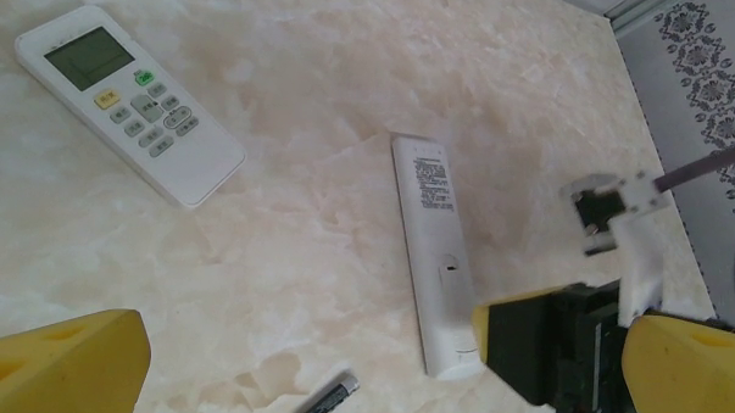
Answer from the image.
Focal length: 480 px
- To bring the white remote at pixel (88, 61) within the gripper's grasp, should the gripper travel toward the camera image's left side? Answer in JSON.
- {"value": "yes"}
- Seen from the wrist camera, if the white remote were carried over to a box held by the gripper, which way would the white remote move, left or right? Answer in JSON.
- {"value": "right"}
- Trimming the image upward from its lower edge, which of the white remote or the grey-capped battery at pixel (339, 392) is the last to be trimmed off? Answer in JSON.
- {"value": "the white remote"}
